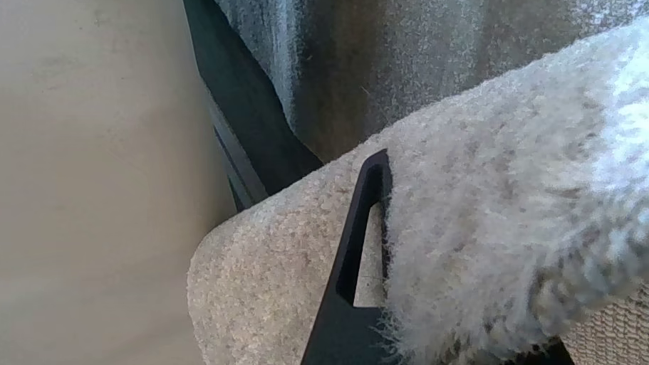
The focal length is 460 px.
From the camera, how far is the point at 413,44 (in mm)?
257

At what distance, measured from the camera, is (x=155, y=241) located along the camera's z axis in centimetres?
25.0

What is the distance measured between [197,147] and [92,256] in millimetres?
72

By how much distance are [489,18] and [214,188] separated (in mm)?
167

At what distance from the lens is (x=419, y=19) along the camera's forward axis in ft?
0.801

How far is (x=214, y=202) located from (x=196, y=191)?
20 millimetres

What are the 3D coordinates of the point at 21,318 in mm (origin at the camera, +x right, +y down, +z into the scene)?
(-147, 66, 241)

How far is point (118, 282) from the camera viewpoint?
0.844 ft

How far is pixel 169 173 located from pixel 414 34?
0.149 m

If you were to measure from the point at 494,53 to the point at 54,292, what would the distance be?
240mm

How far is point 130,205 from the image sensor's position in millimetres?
227

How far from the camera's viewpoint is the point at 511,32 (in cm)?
19.0

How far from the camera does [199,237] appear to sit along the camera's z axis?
266 millimetres

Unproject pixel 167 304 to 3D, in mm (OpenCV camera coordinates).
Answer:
(-95, 74, 291)

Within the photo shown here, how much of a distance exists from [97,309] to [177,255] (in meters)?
0.050

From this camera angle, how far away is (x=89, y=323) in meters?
0.269

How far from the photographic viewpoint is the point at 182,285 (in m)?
0.288

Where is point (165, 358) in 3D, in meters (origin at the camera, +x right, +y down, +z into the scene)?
(-0.109, 0.123, 0.333)
